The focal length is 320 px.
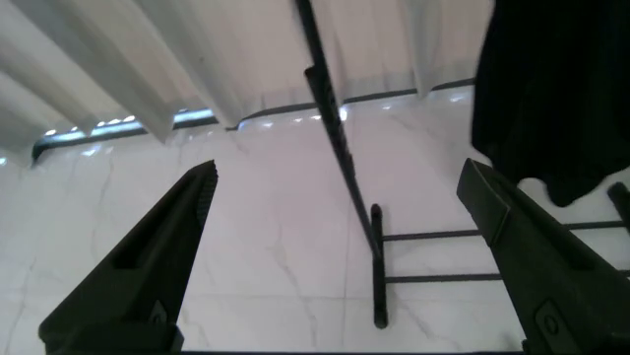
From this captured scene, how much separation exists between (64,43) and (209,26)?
1.894ft

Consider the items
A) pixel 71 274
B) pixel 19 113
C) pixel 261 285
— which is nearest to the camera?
pixel 261 285

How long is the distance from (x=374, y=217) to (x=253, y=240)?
0.47m

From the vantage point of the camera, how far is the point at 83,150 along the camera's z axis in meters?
1.90

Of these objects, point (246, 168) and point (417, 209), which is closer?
point (417, 209)

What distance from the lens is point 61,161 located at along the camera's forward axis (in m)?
1.90

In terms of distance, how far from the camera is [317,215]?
1.22m

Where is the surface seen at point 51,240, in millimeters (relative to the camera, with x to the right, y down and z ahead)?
(-1262, 302, 1536)

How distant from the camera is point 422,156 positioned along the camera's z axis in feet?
4.09

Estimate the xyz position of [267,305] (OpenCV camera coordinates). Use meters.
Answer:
(-0.152, 0.423, 1.065)

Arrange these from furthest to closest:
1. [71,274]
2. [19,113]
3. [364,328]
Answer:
[19,113]
[71,274]
[364,328]

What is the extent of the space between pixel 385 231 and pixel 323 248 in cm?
22.3

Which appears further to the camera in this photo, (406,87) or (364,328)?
(406,87)

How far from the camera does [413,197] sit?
115.2 centimetres

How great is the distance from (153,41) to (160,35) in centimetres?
14.0

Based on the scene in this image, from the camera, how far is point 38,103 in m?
1.74

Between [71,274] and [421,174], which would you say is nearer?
[421,174]

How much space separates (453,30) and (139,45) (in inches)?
50.93

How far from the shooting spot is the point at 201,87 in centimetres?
142.7

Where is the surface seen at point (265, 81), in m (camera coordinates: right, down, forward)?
(-0.224, -0.453, 1.514)

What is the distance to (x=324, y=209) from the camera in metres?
1.23

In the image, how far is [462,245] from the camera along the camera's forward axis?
1.01 metres

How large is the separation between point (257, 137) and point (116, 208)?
759mm
